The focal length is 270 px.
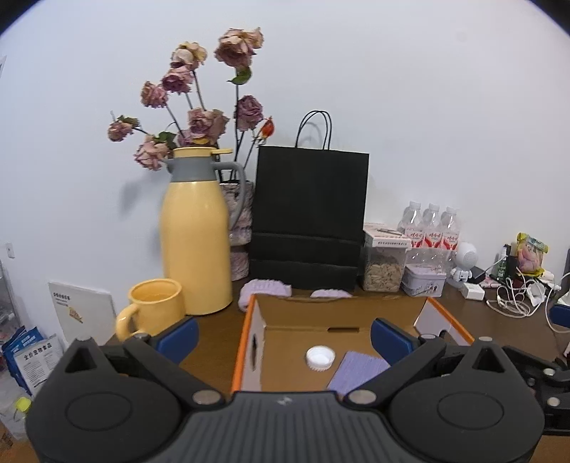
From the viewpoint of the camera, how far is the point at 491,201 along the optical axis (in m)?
0.634

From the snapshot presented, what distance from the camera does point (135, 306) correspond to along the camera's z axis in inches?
14.11

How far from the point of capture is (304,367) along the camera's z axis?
36.4 centimetres

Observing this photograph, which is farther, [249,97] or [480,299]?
[480,299]

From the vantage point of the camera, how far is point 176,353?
0.364ft

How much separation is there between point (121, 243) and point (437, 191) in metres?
0.976

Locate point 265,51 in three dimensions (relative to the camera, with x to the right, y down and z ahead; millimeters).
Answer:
(-54, -550, 549)

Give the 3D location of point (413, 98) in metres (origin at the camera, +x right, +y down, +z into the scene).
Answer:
(0.348, -0.434, 0.566)

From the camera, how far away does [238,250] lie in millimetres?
618

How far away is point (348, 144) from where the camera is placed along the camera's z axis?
62.5 cm

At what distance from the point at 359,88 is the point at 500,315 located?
2.256 feet

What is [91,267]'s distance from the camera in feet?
2.555

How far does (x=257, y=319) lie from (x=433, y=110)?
27.67 inches

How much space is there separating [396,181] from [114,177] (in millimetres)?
835

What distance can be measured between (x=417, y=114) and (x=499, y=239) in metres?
0.488

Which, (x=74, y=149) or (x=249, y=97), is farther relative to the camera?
(x=74, y=149)

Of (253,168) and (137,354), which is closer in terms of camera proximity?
(137,354)

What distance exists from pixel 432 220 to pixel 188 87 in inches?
26.66

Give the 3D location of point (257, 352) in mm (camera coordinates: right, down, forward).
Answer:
(-40, 135, 358)

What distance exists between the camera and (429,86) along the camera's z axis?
54.8cm

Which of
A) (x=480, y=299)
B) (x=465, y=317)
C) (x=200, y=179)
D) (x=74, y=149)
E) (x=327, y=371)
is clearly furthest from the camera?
(x=74, y=149)

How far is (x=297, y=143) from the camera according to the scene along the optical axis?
632 millimetres

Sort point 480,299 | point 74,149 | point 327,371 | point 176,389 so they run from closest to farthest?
point 176,389
point 327,371
point 480,299
point 74,149
